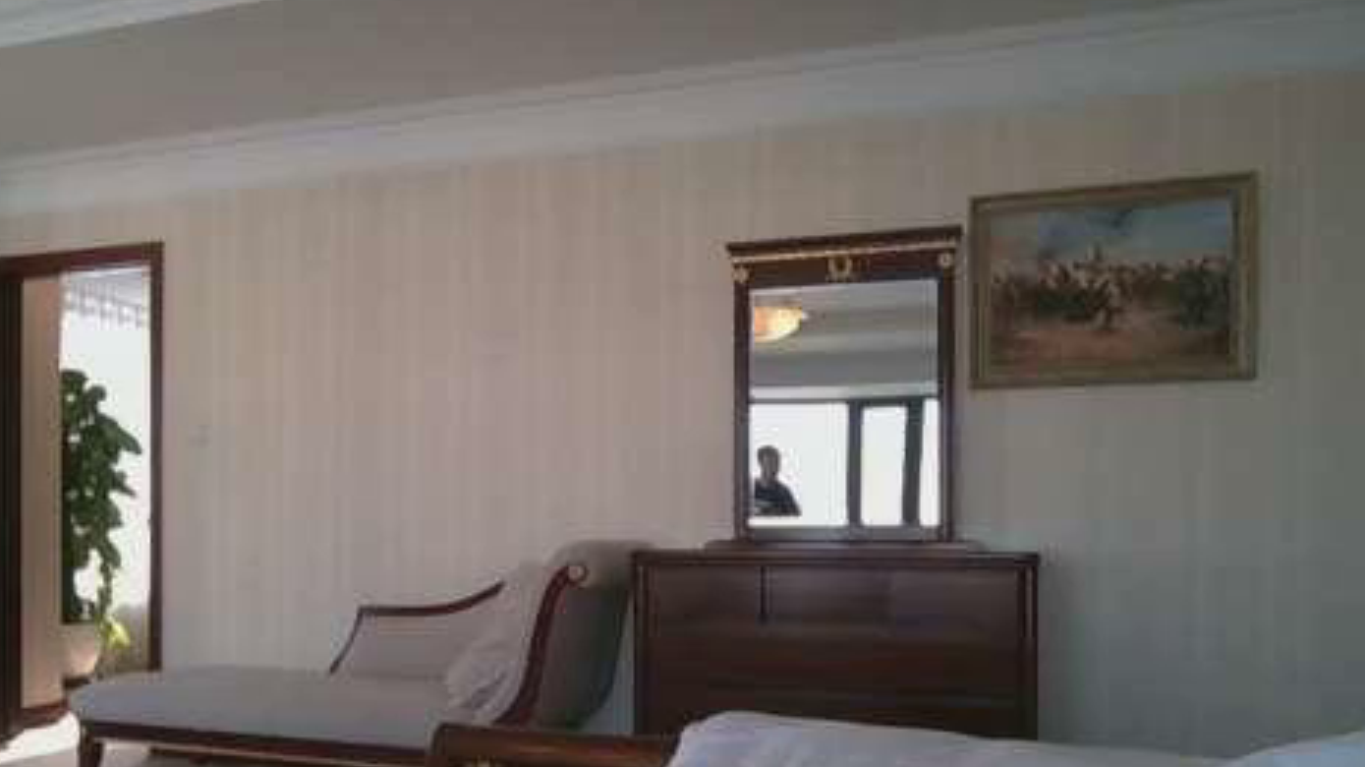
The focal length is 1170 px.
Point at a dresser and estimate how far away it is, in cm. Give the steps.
Position in the image: (891, 635)
Edges: (634, 638), (1035, 641)
Size in pixels = √((1035 − 634)² + (641 − 638)²) = 401 px
Real size ≈ 112.5 cm
Distance from the camera = focal length × real size ÷ size in pixels = 1170 × 112.5 ÷ 401 = 328.2 cm
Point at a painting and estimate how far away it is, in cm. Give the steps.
Position in the image: (1127, 281)
Edges: (1110, 186), (1117, 380)
Size in pixels = √((1117 − 1110)² + (380 − 186)²) = 194 px
Real size ≈ 58.9 cm
Distance from the camera = focal length × real size ÷ size in pixels = 1170 × 58.9 ÷ 194 = 355.2 cm
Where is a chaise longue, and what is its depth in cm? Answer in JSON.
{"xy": [517, 653], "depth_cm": 340.2}
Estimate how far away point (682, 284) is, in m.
3.940
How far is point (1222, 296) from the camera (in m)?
3.394
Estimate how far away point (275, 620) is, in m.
4.462
